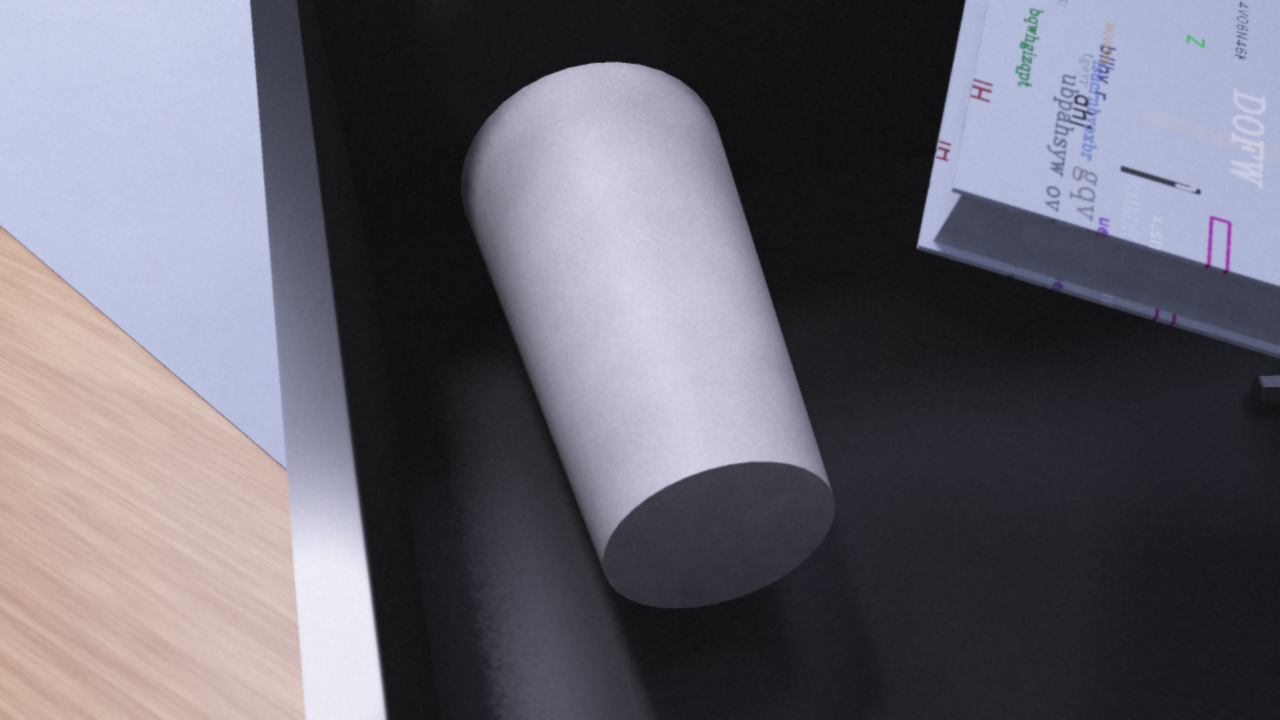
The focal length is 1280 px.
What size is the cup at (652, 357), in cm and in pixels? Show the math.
Physical size ~ 12.4 cm
Opposite edges: (558, 72), (733, 598)
Size in pixels = sqrt((733 - 558)**2 + (598 - 72)**2) = 554 px
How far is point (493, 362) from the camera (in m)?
0.32
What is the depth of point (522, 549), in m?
0.28
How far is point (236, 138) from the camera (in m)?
0.39
